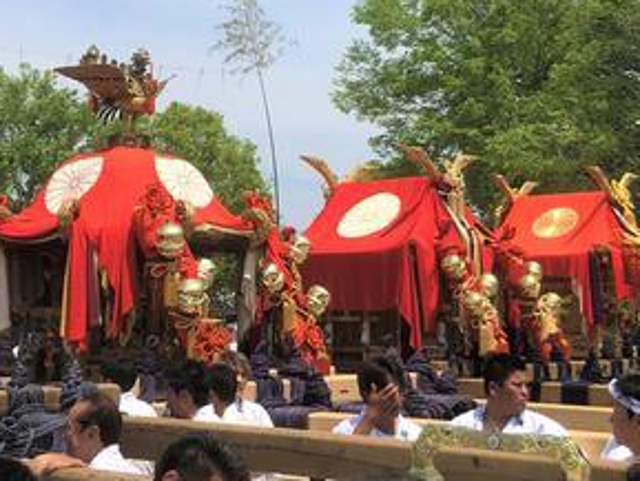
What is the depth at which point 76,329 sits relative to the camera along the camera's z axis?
12.5 metres

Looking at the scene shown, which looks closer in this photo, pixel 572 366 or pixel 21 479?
pixel 21 479

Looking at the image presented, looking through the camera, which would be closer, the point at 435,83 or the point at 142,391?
the point at 142,391

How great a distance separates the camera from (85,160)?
48.5 feet

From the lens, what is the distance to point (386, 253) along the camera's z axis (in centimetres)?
1542

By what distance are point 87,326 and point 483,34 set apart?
63.0 ft

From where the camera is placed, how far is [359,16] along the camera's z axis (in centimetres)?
3124

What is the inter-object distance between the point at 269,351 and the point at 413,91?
17.1m

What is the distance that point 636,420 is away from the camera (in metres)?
5.04

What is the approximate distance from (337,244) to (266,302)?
2.31 m

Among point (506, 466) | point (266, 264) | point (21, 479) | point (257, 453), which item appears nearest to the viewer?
point (21, 479)

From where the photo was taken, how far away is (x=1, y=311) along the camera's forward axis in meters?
13.8

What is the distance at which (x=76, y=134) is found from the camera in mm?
32369

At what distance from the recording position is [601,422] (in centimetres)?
1139

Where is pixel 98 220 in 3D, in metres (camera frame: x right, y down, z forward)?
(-2.62, -0.24, 12.97)

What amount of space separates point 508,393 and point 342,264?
9.97 metres

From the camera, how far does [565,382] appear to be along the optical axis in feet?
49.1

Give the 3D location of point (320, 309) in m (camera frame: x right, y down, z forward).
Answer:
(-0.01, 0.87, 14.12)

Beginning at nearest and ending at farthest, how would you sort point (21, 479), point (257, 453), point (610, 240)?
point (21, 479)
point (257, 453)
point (610, 240)

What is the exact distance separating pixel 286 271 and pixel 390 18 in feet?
58.7

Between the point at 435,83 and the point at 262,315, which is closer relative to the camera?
the point at 262,315

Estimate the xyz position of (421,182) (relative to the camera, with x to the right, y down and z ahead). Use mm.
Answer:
(1549, -885, 16873)

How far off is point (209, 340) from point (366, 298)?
3.72m
